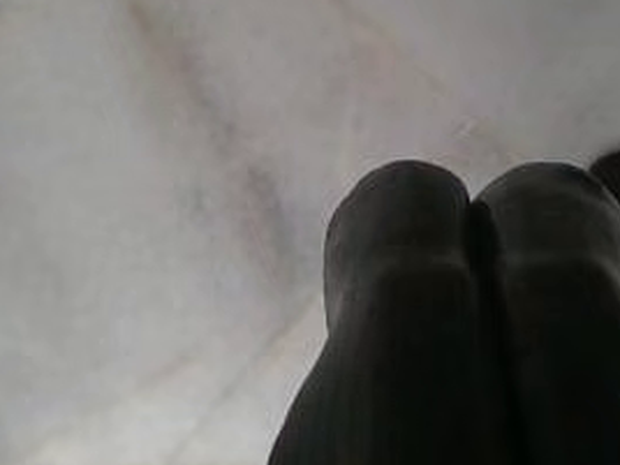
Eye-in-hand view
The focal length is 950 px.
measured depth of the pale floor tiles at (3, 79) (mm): 675
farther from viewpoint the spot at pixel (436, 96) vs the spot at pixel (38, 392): spot at pixel (38, 392)
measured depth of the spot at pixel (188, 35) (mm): 643
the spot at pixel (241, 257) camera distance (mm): 658
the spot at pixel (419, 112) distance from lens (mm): 616
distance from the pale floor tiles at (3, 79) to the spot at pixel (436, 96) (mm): 302
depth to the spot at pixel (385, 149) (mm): 625
